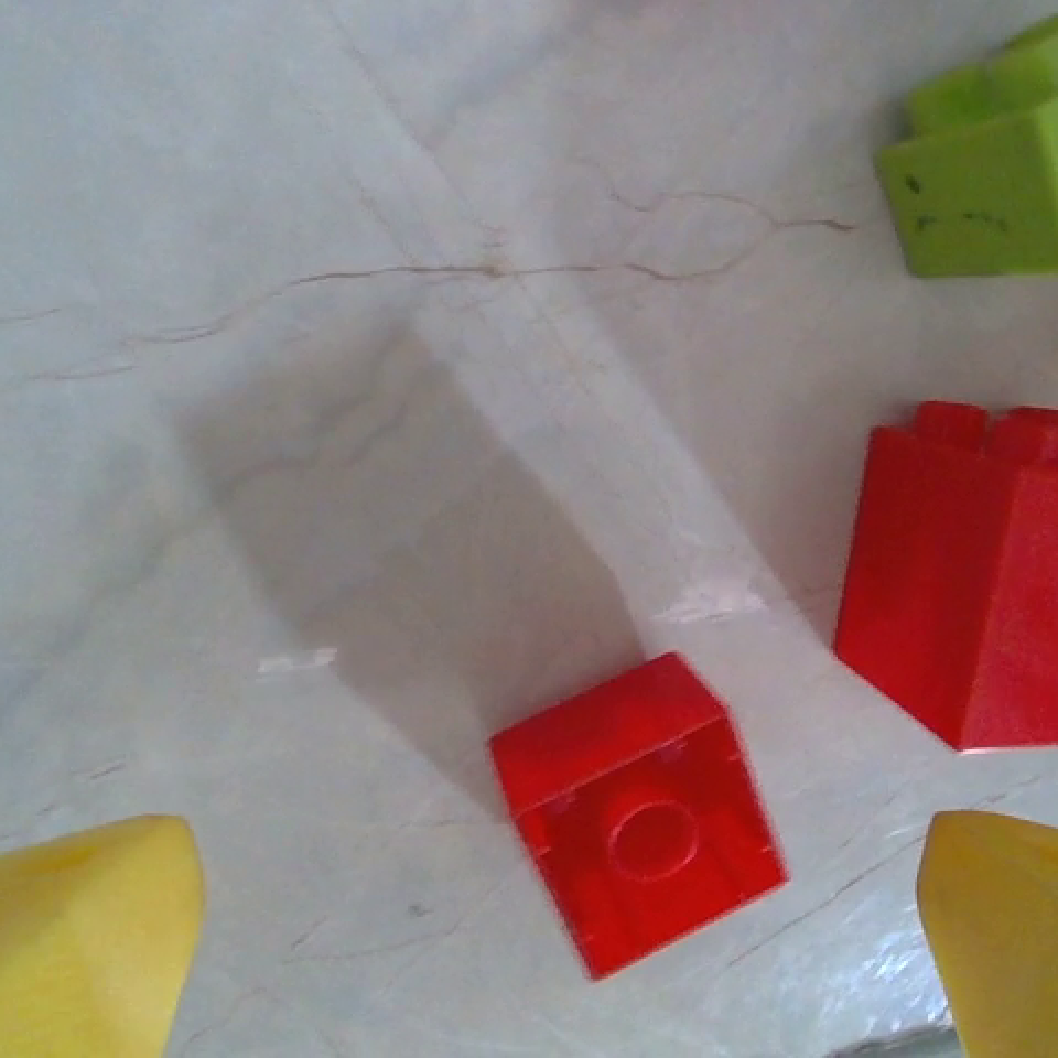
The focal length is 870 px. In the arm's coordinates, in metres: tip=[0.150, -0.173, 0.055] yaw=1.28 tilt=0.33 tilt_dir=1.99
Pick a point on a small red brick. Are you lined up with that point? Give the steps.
Small red brick: at (633, 810)
Spot straight below the gripper: (514, 757)
Gap right in the image ≈ 0.014 m
Gap up in the image ≈ -0.006 m
Image right, in the arm's axes = (cos(yaw), sin(yaw)) = (cos(1.28), sin(1.28)) = (0.287, 0.958)
Image up, in the arm's axes = (-sin(yaw), cos(yaw)) = (-0.958, 0.287)
Move = gap right × image right + gap up × image up = 0.014 × (0.287, 0.958) + (-0.006) × (-0.958, 0.287) = (0.010, 0.012) m
Goal = tip + move = (0.150, -0.173) + (0.010, 0.012) = (0.160, -0.161) m
Distance to move = √(0.010² + 0.012²) = 0.016 m
Lined up (within 0.02 m)? 0.016 < 0.02, so yes
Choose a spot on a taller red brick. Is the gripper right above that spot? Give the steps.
Taller red brick: at (1015, 571)
Spot straight below the gripper: (514, 757)
Gap right in the image ≈ 0.060 m
Gap up in the image ≈ 0.025 m
Image right, in the arm's axes = (cos(yaw), sin(yaw)) = (cos(1.28), sin(1.28)) = (0.287, 0.958)
Image up, in the arm's axes = (-sin(yaw), cos(yaw)) = (-0.958, 0.287)
Move = gap right × image right + gap up × image up = 0.060 × (0.287, 0.958) + 0.025 × (-0.958, 0.287) = (-0.007, 0.065) m
Goal = tip + move = (0.150, -0.173) + (-0.007, 0.065) = (0.143, -0.108) m
Distance to move = √((-0.007)² + 0.065²) = 0.065 m
Lined up (within 0.02 m)? 0.065 ≥ 0.02, so no
